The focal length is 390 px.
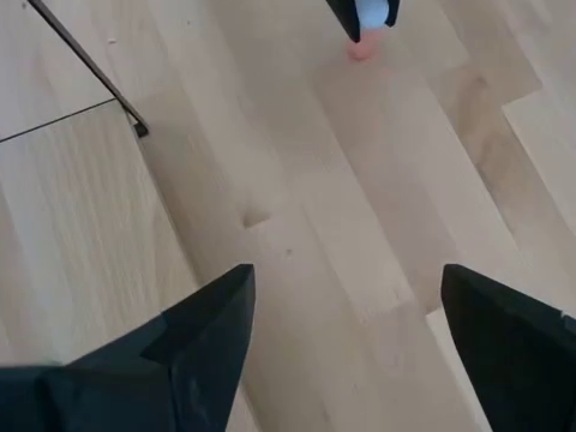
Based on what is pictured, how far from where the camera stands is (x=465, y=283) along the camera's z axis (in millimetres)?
92

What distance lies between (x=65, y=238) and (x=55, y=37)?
0.18 meters

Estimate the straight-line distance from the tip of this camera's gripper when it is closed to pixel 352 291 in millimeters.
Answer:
185

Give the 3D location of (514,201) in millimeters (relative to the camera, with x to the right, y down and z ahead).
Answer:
(182, -12, 298)

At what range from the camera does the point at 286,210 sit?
0.30 meters

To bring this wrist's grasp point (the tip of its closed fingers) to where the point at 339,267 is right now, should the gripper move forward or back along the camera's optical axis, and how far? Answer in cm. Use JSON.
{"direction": "forward", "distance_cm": 18.3}

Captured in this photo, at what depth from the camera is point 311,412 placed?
27.1cm

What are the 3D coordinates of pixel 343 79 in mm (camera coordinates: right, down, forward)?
(47, -113, 321)

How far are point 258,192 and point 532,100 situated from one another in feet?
0.80

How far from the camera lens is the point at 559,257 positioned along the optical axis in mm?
289

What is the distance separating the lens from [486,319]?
0.08 metres

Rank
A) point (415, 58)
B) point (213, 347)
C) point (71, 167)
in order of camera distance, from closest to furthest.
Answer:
point (213, 347), point (71, 167), point (415, 58)

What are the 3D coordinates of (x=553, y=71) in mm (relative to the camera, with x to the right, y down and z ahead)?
(233, -127, 320)

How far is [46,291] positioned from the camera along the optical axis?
247 millimetres

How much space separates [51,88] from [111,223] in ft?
0.48

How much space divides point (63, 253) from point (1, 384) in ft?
0.79

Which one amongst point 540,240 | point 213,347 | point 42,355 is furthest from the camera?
point 540,240

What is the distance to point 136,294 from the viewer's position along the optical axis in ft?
0.81

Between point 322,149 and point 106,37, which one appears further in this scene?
point 106,37

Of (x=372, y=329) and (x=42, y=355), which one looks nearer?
(x=42, y=355)

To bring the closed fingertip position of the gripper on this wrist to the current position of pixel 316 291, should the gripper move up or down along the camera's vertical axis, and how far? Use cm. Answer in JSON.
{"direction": "down", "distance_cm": 3.7}

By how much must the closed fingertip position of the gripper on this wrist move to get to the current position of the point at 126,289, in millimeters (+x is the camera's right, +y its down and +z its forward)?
(-118, 26, 139)

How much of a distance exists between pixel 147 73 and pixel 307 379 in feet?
0.88

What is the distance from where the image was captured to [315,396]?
273 millimetres

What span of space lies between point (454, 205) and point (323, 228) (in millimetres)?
106

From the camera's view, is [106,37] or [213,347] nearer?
[213,347]

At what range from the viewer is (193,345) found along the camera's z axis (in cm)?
6.5
